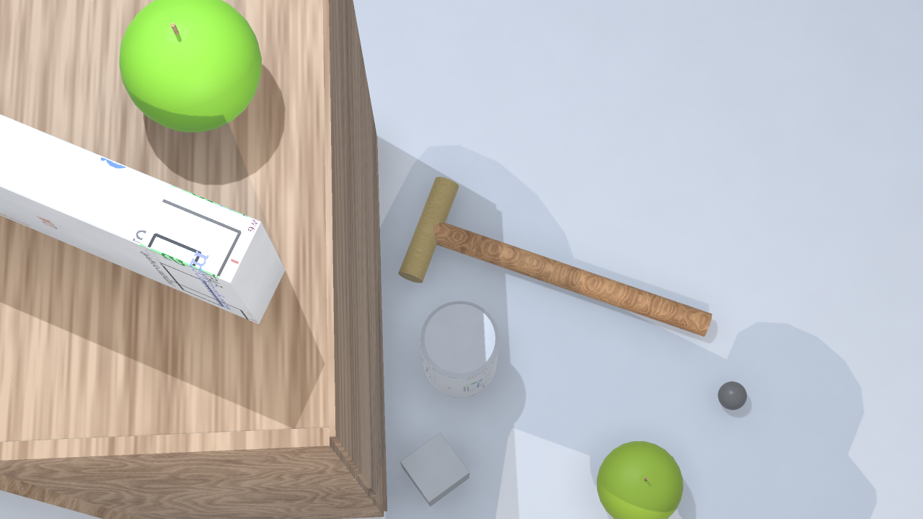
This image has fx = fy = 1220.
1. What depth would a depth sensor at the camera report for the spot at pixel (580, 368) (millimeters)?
Along the camera's viewing axis, the spot at pixel (580, 368) is 1235 millimetres out.
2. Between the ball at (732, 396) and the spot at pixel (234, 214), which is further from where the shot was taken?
Checking the spot at pixel (234, 214) against the ball at (732, 396), the farther from the camera turns out to be the ball at (732, 396).
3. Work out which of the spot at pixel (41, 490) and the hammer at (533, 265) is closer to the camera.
Between the spot at pixel (41, 490) and the hammer at (533, 265), the one more in the foreground is the spot at pixel (41, 490).
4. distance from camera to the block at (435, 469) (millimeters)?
The camera is separated from the block at (435, 469) by 1159 millimetres.
